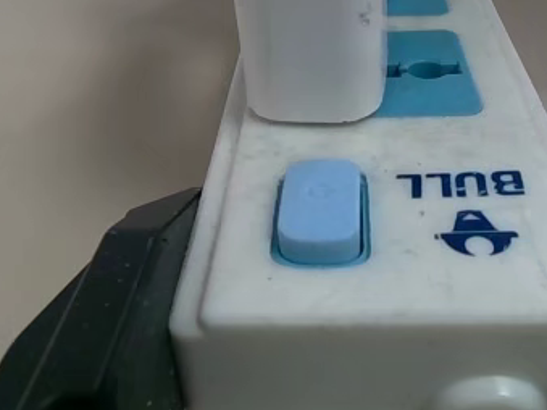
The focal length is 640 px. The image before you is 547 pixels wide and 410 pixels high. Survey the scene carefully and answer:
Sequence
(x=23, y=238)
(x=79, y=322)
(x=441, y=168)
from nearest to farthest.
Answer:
(x=79, y=322) → (x=441, y=168) → (x=23, y=238)

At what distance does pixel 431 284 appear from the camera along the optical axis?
0.078 metres

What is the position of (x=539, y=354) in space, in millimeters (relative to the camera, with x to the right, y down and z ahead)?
(32, 18, 75)

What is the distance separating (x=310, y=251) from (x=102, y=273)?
25 mm

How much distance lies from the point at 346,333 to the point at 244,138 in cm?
4.0

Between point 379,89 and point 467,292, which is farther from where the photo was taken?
point 379,89

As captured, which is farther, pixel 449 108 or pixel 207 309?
pixel 449 108

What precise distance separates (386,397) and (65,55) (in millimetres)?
164

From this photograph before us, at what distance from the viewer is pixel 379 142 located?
0.327 feet

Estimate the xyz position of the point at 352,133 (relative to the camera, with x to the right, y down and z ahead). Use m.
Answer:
(0.013, -0.012, 0.102)

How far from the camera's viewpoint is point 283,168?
0.317ft

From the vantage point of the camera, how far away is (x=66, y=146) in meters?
0.167

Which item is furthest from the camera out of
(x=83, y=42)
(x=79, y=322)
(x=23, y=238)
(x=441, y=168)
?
(x=83, y=42)

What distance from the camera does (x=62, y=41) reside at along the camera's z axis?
0.214 metres

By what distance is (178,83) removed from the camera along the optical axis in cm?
19.2

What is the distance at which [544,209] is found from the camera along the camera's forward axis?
8.6 centimetres

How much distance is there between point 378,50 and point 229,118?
0.028 meters

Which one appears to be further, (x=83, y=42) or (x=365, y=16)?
(x=83, y=42)

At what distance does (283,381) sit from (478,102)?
0.192ft

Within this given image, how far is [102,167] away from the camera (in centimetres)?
16.0

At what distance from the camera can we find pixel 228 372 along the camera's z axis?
0.265ft

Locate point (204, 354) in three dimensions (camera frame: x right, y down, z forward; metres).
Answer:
(-0.008, 0.018, 0.079)
